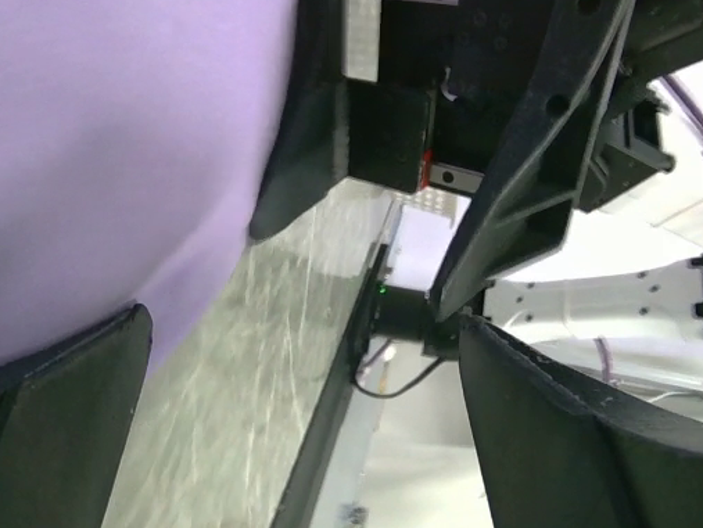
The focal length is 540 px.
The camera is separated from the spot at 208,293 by 8 in.
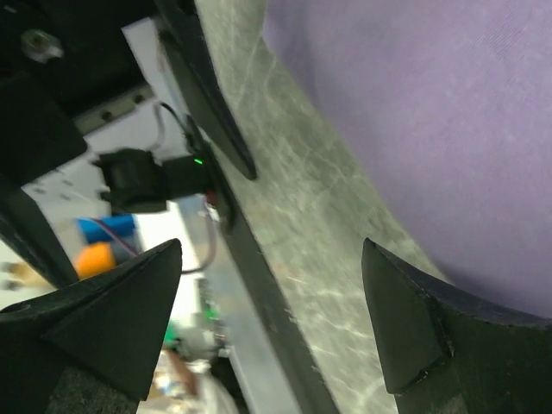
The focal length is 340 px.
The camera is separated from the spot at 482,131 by 5 in.
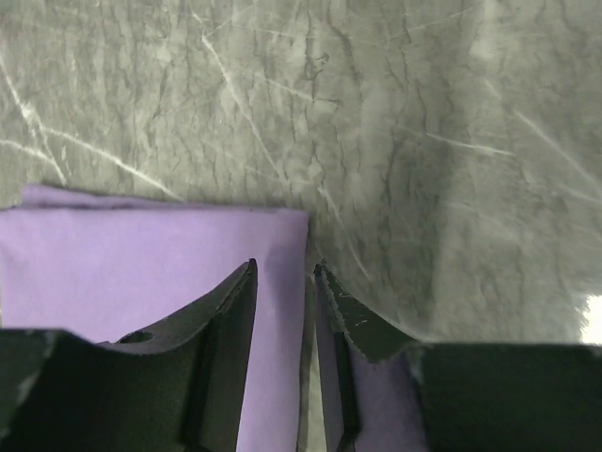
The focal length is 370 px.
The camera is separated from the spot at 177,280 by 7 in.
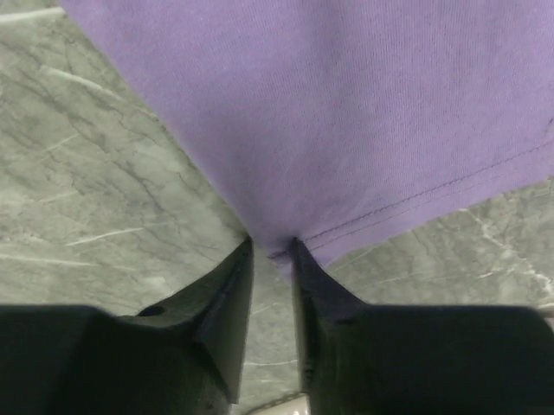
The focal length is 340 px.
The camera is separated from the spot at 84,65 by 4 in.
